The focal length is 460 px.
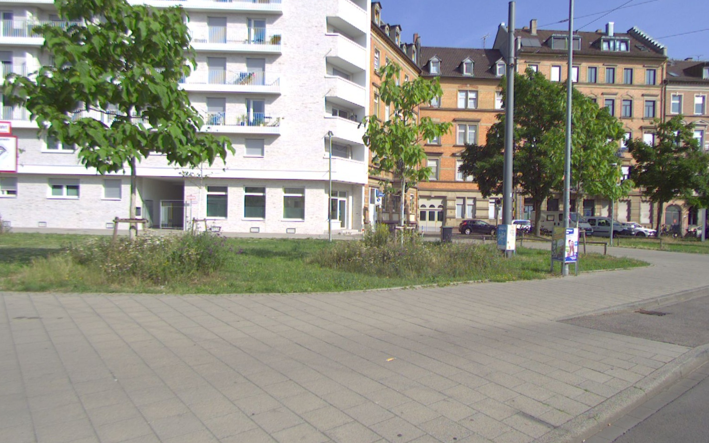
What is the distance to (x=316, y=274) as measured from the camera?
33.8 ft

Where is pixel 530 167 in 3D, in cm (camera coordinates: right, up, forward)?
(1202, 357, 3138)

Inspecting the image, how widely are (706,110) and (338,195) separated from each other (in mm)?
41993

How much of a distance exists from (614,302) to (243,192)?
2844 cm

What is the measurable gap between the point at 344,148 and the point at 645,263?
79.1ft

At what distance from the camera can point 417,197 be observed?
47.9 metres

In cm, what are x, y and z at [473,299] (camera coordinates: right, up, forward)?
(205, -130, 795)

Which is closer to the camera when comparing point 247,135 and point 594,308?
point 594,308

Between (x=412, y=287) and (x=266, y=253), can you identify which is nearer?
(x=412, y=287)

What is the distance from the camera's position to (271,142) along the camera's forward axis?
108 feet

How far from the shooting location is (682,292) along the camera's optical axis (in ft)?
32.9

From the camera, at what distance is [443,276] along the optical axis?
10.2m

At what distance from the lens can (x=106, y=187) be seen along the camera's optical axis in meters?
33.7

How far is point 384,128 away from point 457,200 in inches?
1493

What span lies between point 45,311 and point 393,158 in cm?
840

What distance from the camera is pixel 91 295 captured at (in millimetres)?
7019

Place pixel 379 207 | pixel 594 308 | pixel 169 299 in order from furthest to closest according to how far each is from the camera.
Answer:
pixel 379 207 → pixel 594 308 → pixel 169 299

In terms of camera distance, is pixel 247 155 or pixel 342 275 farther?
pixel 247 155

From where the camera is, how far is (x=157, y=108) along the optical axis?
982 centimetres

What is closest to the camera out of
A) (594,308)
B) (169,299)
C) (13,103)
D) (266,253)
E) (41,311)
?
(41,311)

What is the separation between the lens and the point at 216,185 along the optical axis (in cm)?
3363

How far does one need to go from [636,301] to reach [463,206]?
132 feet

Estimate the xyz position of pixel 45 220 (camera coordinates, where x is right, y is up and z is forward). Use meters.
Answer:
(-21.96, 0.04, 33.55)
